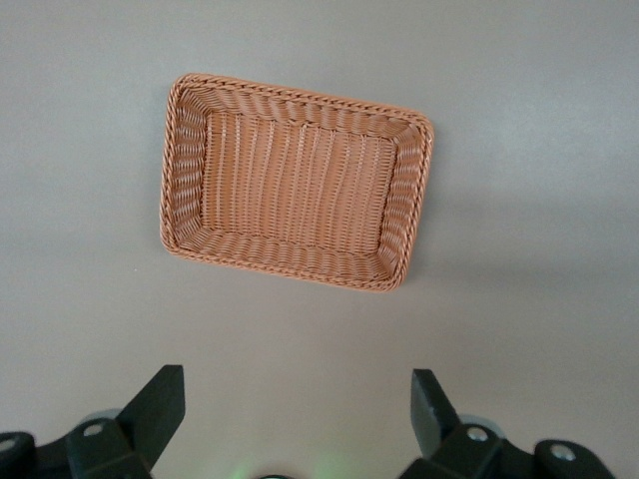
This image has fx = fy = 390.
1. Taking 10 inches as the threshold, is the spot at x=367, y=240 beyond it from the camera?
Yes.
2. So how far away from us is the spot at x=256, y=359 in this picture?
About 25.1 inches from the camera.
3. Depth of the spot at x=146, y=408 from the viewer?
The camera is 4.6 inches from the spot at x=146, y=408.
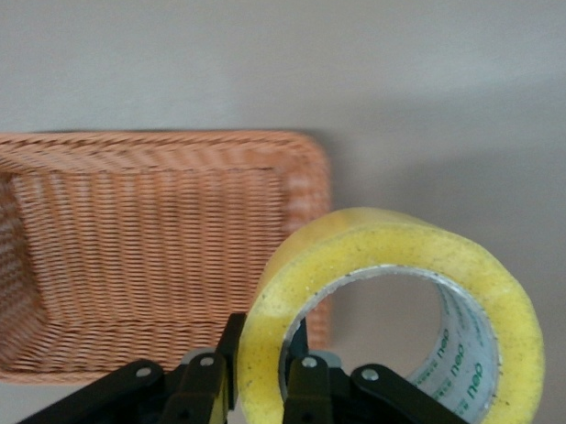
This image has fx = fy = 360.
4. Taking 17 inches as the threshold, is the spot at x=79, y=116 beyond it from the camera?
No.
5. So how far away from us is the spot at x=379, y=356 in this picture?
About 16.1 inches from the camera.
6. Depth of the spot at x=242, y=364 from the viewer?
The camera is 5.1 inches from the spot at x=242, y=364.
